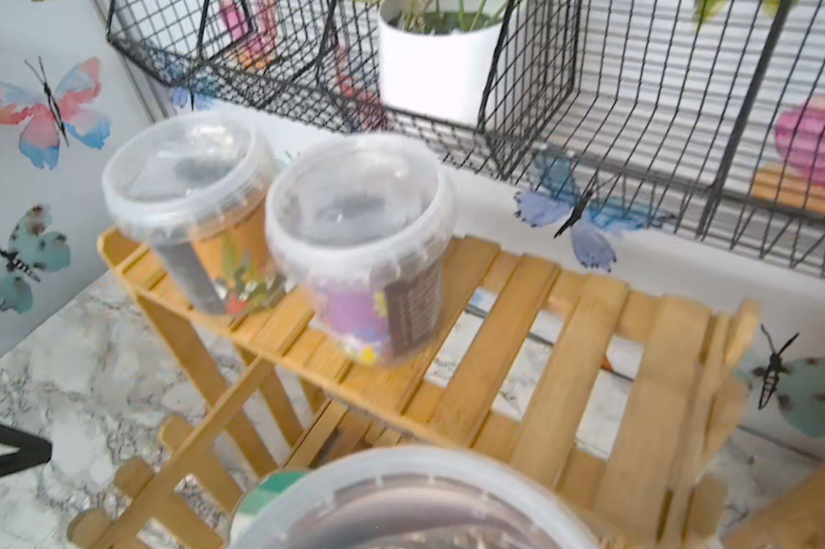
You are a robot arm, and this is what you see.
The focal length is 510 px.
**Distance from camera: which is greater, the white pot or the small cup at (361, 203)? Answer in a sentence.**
The more distant is the white pot.

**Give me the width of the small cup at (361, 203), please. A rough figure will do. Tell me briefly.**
The small cup at (361, 203): about 6 cm.

